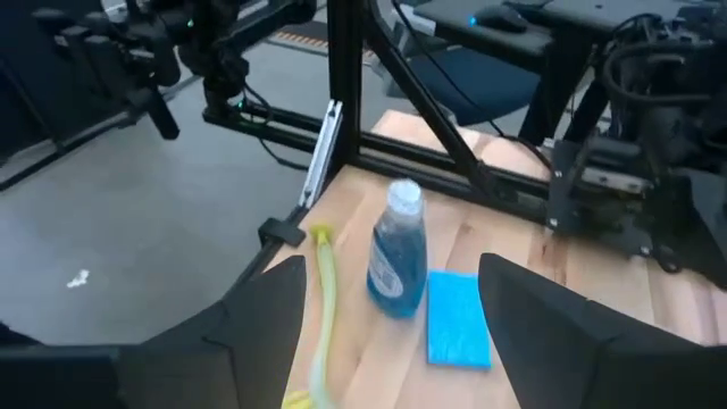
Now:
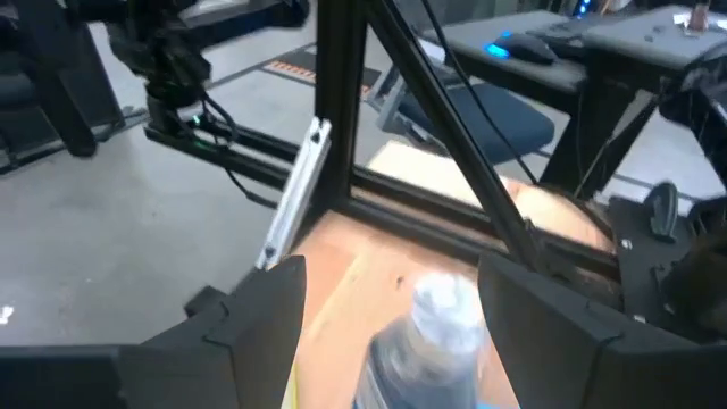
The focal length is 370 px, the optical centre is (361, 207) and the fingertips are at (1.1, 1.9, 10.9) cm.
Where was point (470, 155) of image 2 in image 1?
[436, 119]
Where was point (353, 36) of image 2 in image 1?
[353, 33]
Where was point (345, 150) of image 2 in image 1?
[353, 121]
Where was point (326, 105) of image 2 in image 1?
[337, 88]
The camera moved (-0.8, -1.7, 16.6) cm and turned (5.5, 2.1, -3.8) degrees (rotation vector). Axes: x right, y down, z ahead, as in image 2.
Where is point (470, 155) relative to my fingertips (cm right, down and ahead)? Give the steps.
Match in image 1: (436, 119)
Lens distortion: small
With the camera's turn undone = (436, 119) rotated by (-5.5, -2.1, 3.8) degrees = (425, 161)
Parallax in x = 425 - 470 = -45 px
Pixels from centre = 425 - 361 = 64 px
Depth = (focal length * move right - pixels from centre * move ahead) / parallax = (370 * (-0.8) - 64 * 16.6) / (-45) = (-296 - 1062.4) / (-45) = -1358.4 / (-45) = 30.2 cm
Right of the camera = (x - centre x) * depth / focal length = (470 - 361) * 30.2 / 370 = 8.9 cm
Down from the camera = (y - centre y) * depth / focal length = (155 - 207) * 30.2 / 370 = -4.2 cm
From the fingertips = (right, down, depth) - fingertips = (8.9, -4.2, 30.2) - (1.1, 1.9, 10.9) = (7.8, -6.1, 19.3) cm
Between the fingers? no
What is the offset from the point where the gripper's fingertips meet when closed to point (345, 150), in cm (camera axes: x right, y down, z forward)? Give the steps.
Match in image 1: (353, 121)
Lens distortion: small
With the camera's turn undone = (353, 121) rotated by (-5.5, -2.1, 3.8) degrees = (344, 157)
Parallax in y = 157 - 150 = 7 px, too small to triangulate
Depth by eye ≈ 36.6 cm
Right of the camera = (x - centre x) * depth / focal length = (345 - 361) * 36.6 / 370 = -1.6 cm
Down from the camera = (y - centre y) * depth / focal length = (150 - 207) * 36.6 / 370 = -5.6 cm
From the fingertips = (right, down, depth) - fingertips = (-1.6, -5.6, 36.6) - (1.1, 1.9, 10.9) = (-2.7, -7.5, 25.7) cm
Between the fingers? no
